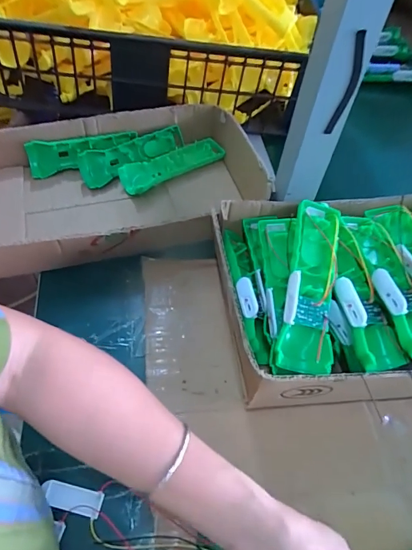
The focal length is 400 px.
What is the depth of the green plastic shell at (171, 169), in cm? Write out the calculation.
Opposite edges: (121, 183), (223, 149)
Actual size ≈ 16.0 cm
Size in the image = √((223 - 121)² + (183 - 149)²) = 108 px
Distance = focal length · actual size / size in the image = 400 · 16.0 / 108 = 59.3 cm
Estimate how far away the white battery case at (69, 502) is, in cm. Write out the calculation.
Opposite edges: (41, 487), (103, 502)
Actual size ≈ 5.6 cm
Size in the image = √((103 - 41)² + (502 - 487)²) = 64 px
Distance = focal length · actual size / size in the image = 400 · 5.6 / 64 = 35.0 cm
